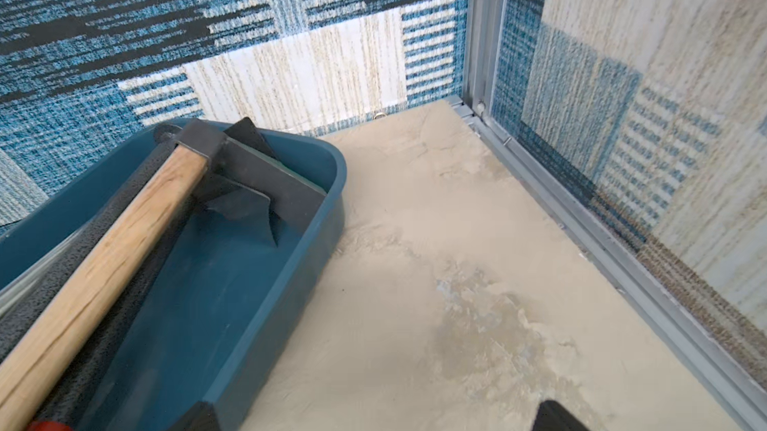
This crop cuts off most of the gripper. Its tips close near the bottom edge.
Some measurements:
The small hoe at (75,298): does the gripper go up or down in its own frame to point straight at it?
down
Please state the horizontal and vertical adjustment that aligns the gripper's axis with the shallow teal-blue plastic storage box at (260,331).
left by 6.8 cm, down by 5.2 cm
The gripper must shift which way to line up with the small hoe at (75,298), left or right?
left
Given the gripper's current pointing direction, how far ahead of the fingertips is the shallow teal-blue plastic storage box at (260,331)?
9.3 cm
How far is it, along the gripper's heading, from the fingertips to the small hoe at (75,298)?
8.7 cm
